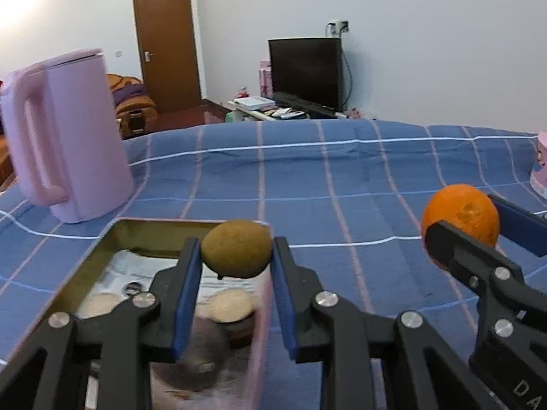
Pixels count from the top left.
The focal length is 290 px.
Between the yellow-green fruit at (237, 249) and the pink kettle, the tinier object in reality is the yellow-green fruit.
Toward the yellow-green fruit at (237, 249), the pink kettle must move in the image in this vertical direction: down.
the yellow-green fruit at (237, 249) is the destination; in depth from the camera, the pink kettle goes closer
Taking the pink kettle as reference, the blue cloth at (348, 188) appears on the right side in the photo.
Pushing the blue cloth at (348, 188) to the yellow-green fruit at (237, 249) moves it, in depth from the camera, closer
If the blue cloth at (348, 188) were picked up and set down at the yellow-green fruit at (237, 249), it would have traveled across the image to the left.
